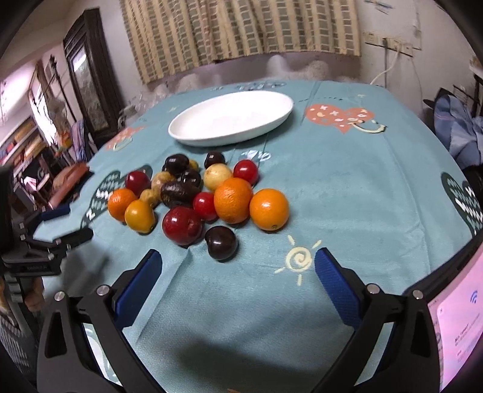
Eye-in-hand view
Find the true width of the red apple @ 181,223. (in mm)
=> Approx. 39mm.
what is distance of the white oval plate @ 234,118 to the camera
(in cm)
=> Approx. 37.7cm.
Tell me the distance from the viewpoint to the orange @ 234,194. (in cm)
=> Approx. 16.9cm.
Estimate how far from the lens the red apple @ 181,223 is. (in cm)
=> Approx. 16.8cm.
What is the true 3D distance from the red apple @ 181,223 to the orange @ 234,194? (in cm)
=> Approx. 5.6cm.
